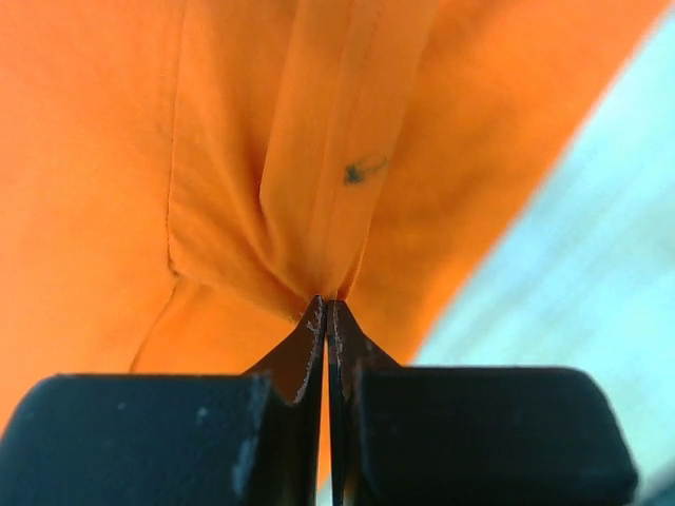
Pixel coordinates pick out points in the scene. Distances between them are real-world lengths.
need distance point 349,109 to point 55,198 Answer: Approximately 0.118 meters.
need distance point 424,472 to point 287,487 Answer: Approximately 0.029 meters.
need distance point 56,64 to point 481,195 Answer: Approximately 0.155 meters.
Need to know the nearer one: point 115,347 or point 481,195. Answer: Point 481,195.
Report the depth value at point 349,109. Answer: Approximately 0.139 meters.
